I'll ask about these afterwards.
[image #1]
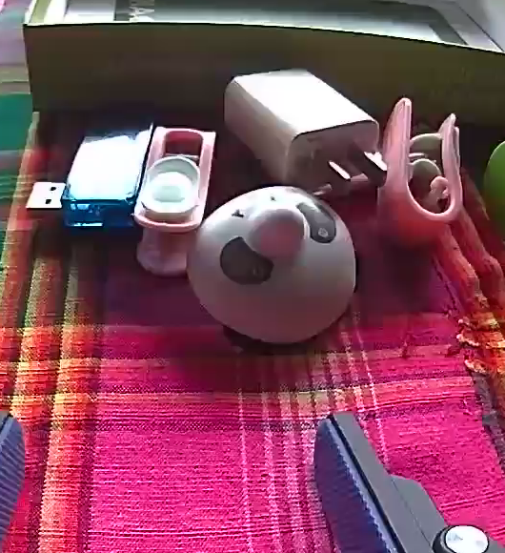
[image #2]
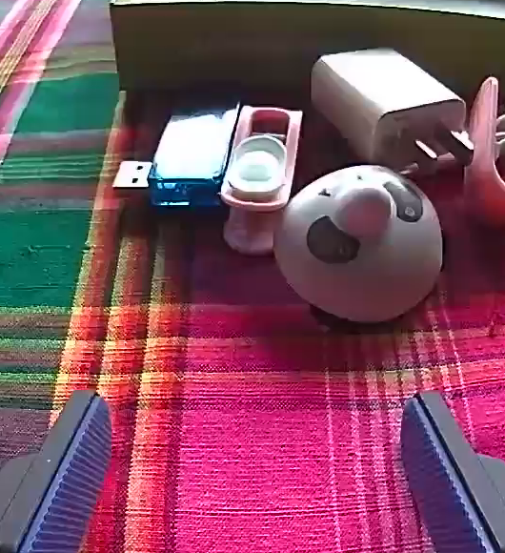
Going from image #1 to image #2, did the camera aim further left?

yes

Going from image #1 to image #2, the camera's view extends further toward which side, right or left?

left

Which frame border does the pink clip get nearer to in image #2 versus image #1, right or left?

right

